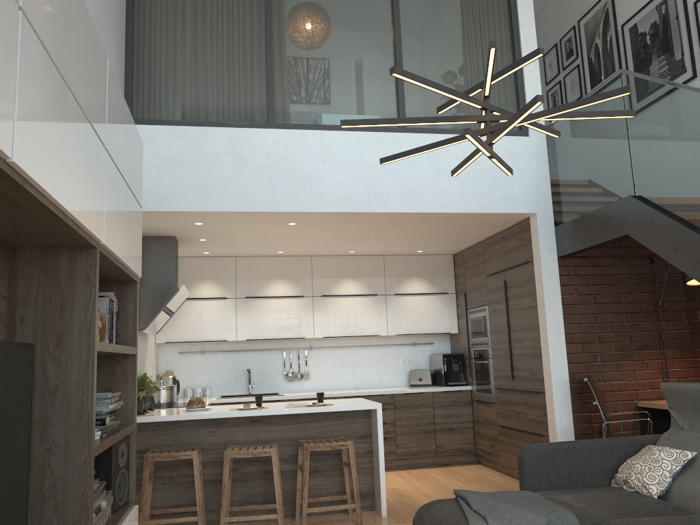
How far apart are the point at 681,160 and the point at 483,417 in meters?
3.56

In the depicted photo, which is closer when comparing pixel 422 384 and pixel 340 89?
pixel 340 89

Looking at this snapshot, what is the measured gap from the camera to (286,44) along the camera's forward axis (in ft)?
17.0

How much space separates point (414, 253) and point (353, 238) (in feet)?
4.17

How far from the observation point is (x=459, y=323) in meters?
7.15

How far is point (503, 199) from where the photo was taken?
5.26m

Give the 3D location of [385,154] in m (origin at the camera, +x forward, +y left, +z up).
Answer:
(5.13, -0.30, 0.92)

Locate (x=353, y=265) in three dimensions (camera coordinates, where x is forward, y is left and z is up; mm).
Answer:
(7070, -36, -36)

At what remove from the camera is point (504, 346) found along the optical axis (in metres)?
5.97

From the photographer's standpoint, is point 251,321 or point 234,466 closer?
point 234,466

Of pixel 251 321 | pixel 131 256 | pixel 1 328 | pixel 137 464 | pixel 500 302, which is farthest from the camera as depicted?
pixel 251 321

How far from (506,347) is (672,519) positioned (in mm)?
3125

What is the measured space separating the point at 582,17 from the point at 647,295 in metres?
3.47

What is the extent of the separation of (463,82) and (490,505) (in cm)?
372

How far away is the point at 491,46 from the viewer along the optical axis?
2.07 m

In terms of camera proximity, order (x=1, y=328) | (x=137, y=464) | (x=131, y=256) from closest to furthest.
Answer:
(x=1, y=328) < (x=131, y=256) < (x=137, y=464)

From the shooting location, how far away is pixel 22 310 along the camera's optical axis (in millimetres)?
2264

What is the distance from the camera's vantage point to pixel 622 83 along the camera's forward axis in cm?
445

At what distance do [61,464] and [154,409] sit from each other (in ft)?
10.2

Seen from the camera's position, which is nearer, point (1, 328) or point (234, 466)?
point (1, 328)

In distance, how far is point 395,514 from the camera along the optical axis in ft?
15.5

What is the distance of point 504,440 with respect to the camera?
19.7ft

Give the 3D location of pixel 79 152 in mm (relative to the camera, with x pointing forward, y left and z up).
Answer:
(2017, 899, 365)
